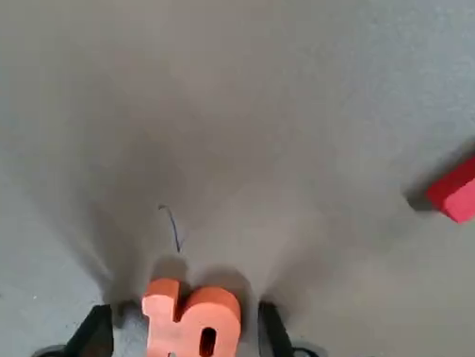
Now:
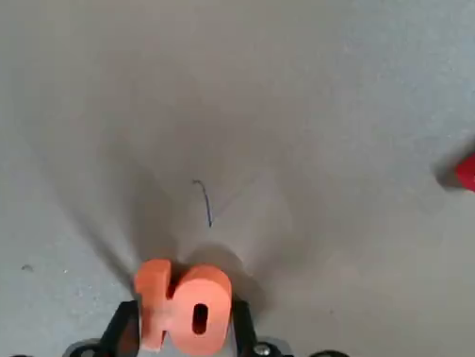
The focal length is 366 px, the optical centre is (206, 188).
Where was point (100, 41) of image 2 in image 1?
[61, 67]
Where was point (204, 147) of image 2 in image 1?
[170, 173]
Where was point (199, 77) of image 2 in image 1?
[163, 103]
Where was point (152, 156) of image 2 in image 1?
[118, 182]
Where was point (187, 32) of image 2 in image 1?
[149, 57]
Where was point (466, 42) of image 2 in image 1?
[432, 64]
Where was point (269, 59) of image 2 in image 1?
[233, 84]
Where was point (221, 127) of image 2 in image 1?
[187, 152]
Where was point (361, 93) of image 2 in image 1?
[328, 117]
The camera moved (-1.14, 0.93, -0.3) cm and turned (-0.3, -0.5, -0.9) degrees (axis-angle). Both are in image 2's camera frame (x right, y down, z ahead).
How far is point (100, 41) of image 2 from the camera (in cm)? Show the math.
In image 1: (61, 67)
Lens distortion: small
Corrected for the turn = (61, 67) rotated by (0.3, 0.5, 0.9) degrees = (66, 63)
Shift in x = 66 - 100 = -34 px
Pixels from centre = 66 - 206 = -140 px
Depth = (focal length * move right - pixels from centre * move ahead) / shift = (366 * (-1.14) - (-140) * (-0.3)) / (-34) = (-417.24 - 42) / (-34) = -459.24 / (-34) = 13.5 cm
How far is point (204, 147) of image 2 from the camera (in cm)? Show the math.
In image 1: (170, 173)
Lens distortion: small
Corrected for the turn = (170, 173) rotated by (0.3, 0.5, 0.9) degrees = (173, 171)
Shift in x = 173 - 204 = -31 px
Pixels from centre = 173 - 206 = -33 px
Depth = (focal length * move right - pixels from centre * move ahead) / shift = (366 * (-1.14) - (-33) * (-0.3)) / (-31) = (-417.24 - 9.9) / (-31) = -427.14 / (-31) = 13.8 cm
